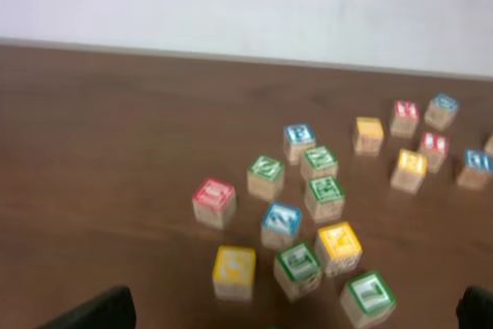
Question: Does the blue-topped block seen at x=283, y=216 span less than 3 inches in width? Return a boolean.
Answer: True

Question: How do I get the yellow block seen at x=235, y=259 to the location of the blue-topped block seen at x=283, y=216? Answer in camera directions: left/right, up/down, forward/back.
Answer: Right by 1.5 inches / up by 1.2 inches / forward by 1.3 inches

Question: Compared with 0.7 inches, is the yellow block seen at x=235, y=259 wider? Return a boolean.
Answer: True

